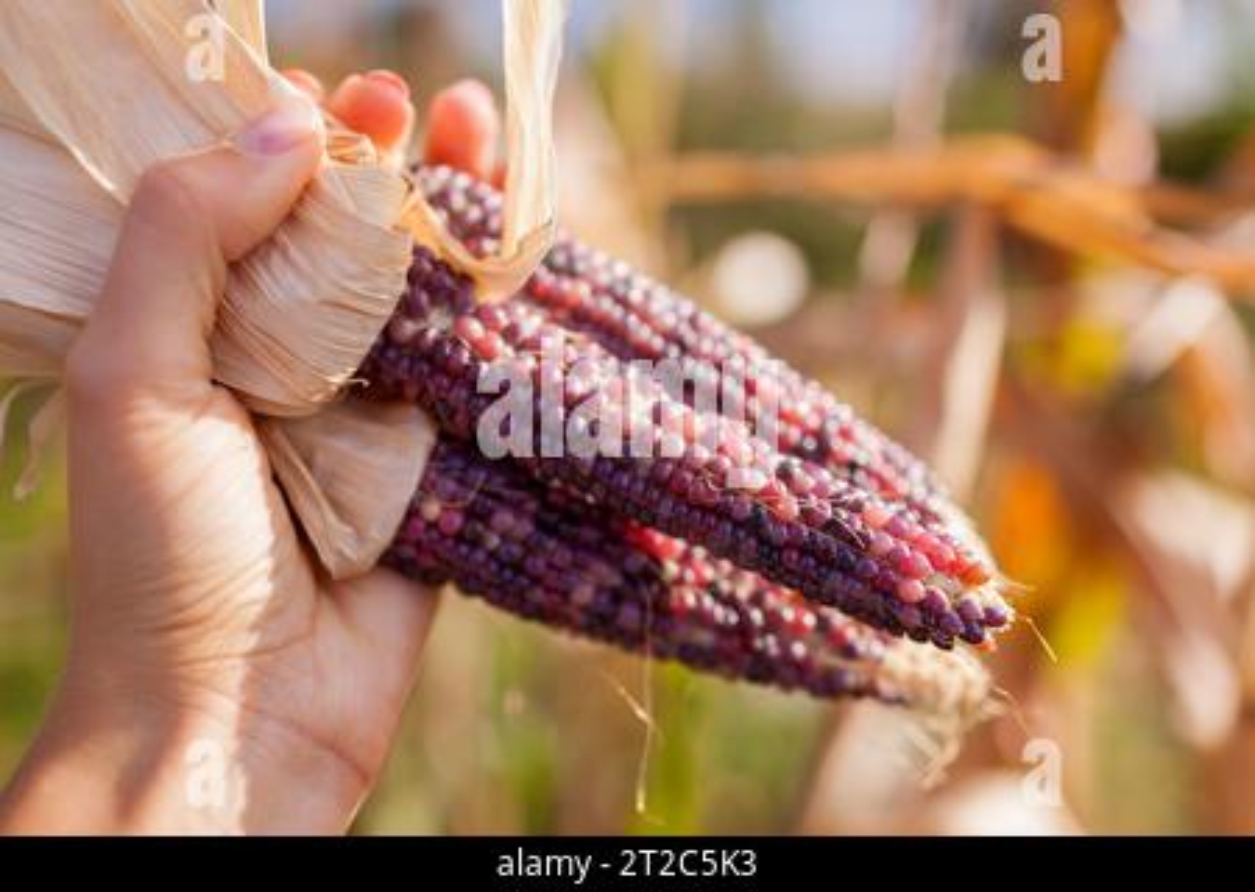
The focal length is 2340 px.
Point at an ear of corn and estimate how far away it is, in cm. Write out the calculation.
Location: (648, 586)
Opposite edges: (414, 508), (983, 698)
Size in pixels = sqrt((983 - 414)^2 + (698 - 508)^2) = 600 px
Actual size: about 11.8 cm
Depth = focal length * actual size / size in pixels = 2340 * 11.8 / 600 = 46.0 cm
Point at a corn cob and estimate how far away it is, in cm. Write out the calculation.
Location: (687, 483)
Opposite edges: (391, 321), (999, 623)
Size in pixels = sqrt((999 - 391)^2 + (623 - 321)^2) = 679 px
Actual size: about 12.4 cm
Depth = focal length * actual size / size in pixels = 2340 * 12.4 / 679 = 42.7 cm
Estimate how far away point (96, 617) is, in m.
0.430
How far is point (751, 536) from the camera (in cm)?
42.8
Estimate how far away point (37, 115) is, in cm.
44.1
